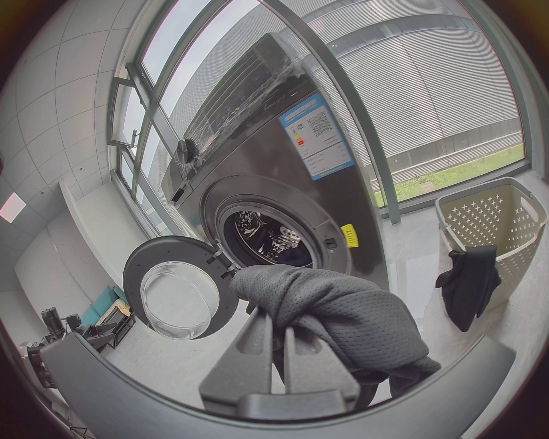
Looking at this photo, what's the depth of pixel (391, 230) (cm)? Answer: About 75.7 cm
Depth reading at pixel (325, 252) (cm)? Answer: About 31.2 cm
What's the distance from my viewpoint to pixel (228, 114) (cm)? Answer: About 20.9 cm
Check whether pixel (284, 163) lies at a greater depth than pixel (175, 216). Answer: No
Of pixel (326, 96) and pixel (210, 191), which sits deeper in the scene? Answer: Pixel (210, 191)
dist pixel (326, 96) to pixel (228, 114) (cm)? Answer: About 15.6 cm
